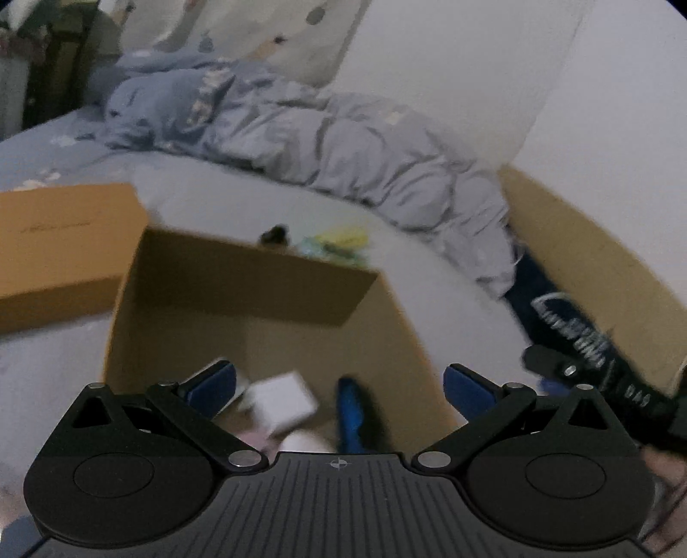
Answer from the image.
From the viewpoint of this photo, the flat orange lid at (61, 250) is 0.27 metres away.
From the viewpoint of this photo, the box at (267, 280) is 0.36 metres away.
From the viewpoint of this photo, the white block-shaped charger at (282, 402) is 0.30 metres away.
From the viewpoint of this photo, the spot at (583, 465) is 0.05 metres away.
From the viewpoint of this photo, the spot at (122, 365) is 0.22 metres away.
From the viewpoint of this photo, the spot at (311, 475) is 0.05 metres away.
In the real scene, the spot at (346, 328) and the box at (267, 280) are separated by 0.14 metres, point to point.
The estimated depth of the spot at (573, 178) from the camera is 1.07 metres.
